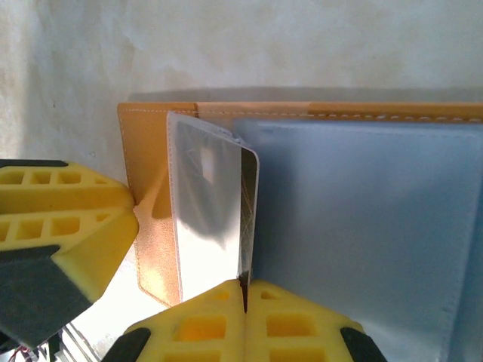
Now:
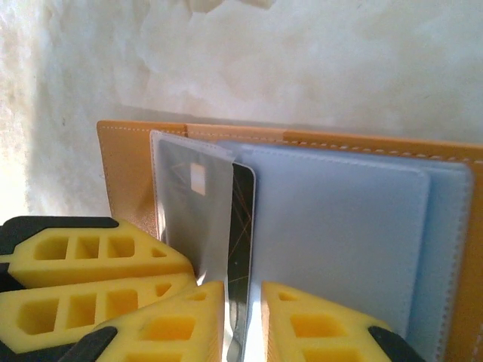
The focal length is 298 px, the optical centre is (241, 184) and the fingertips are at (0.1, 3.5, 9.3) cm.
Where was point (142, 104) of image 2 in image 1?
[128, 81]
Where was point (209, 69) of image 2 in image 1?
[189, 43]
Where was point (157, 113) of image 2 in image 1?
[142, 89]
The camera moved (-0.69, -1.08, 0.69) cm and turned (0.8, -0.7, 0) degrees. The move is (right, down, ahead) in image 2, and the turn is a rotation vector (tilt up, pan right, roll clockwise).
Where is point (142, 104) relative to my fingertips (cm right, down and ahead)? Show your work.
Same point in image 1: (128, 81)
Lens distortion: small
Corrected for the turn = (128, 81) rotated by (-0.8, 0.7, 0) degrees = (133, 86)
Parallax in y = 86 − 104 = -18 px
Pixels from centre = 86 − 184 = -98 px
Depth = (focal length × move down − pixels from centre × move ahead) / parallax = (298 × (-1.08) − (-98) × 0.69) / (-18) = (-321.84 − (-67.62)) / (-18) = -254.22 / (-18) = 14.1 cm
Right of the camera = (x − centre x) × depth / focal length = (142 − 241) × 14.1 / 298 = -4.7 cm
Down from the camera = (y − centre y) × depth / focal length = (104 − 184) × 14.1 / 298 = -3.8 cm
Offset = (right, down, depth) − fingertips = (-4.7, -3.8, 14.1) − (0.1, 3.5, 9.3) = (-4.8, -7.3, 4.8) cm
If I closed now, would that point be between the fingertips? no
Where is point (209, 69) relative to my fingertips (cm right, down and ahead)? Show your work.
Same point in image 1: (189, 43)
Lens distortion: small
Corrected for the turn = (189, 43) rotated by (-0.8, 0.7, 0) degrees = (193, 48)
Parallax in y = 48 − 69 = -21 px
Pixels from centre = 48 − 184 = -136 px
Depth = (focal length × move down − pixels from centre × move ahead) / parallax = (298 × (-1.08) − (-136) × 0.69) / (-21) = (-321.84 − (-93.84)) / (-21) = -228 / (-21) = 10.9 cm
Right of the camera = (x − centre x) × depth / focal length = (209 − 241) × 10.9 / 298 = -1.2 cm
Down from the camera = (y − centre y) × depth / focal length = (69 − 184) × 10.9 / 298 = -4.2 cm
Offset = (right, down, depth) − fingertips = (-1.2, -4.2, 10.9) − (0.1, 3.5, 9.3) = (-1.3, -7.7, 1.6) cm
If I closed now, would that point be between the fingertips? no
